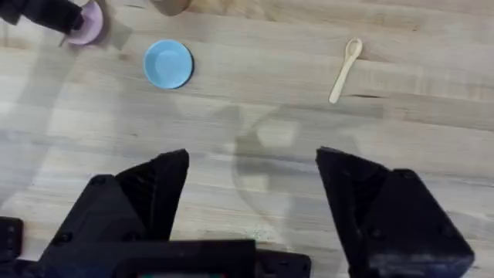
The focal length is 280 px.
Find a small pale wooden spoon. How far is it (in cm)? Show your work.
Position in the image: (353, 45)
Edge pixels: (329, 99), (358, 38)
Size in pixels = sqrt((358 - 329)**2 + (99 - 38)**2) = 68 px
Real size ~ 10.8 cm
Distance = focal length * real size / size in pixels = 280 * 10.8 / 68 = 44.5 cm
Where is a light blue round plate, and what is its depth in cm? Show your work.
Position in the image: (168, 64)
Edge pixels: (143, 64), (192, 64)
Size in pixels = 192 - 143 = 49 px
Real size ~ 7.9 cm
Distance = focal length * real size / size in pixels = 280 * 7.9 / 49 = 45.1 cm
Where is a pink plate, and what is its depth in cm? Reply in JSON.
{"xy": [81, 37], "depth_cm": 45.9}
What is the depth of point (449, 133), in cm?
46.4
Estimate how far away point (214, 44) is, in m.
0.464
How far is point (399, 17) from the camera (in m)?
0.456
